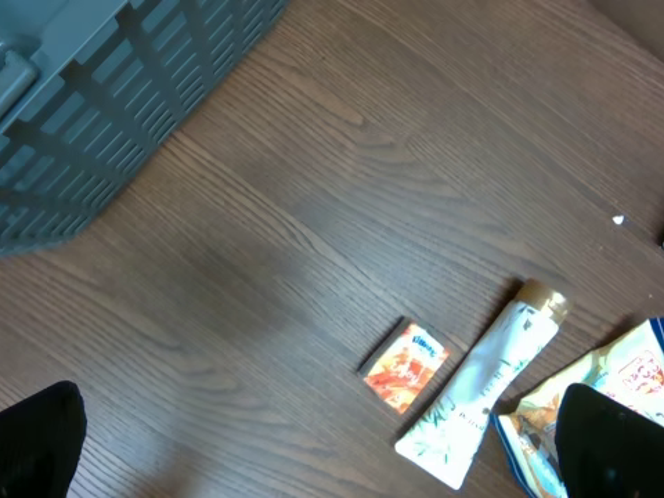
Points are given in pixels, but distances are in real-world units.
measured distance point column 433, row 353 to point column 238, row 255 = 0.207 m
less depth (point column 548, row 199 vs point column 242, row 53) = point column 242, row 53
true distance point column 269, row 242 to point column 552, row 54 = 0.360 m
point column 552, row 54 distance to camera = 0.483 m
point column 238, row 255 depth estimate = 0.435 m
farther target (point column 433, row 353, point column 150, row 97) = point column 433, row 353
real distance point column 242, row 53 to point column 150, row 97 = 0.138 m
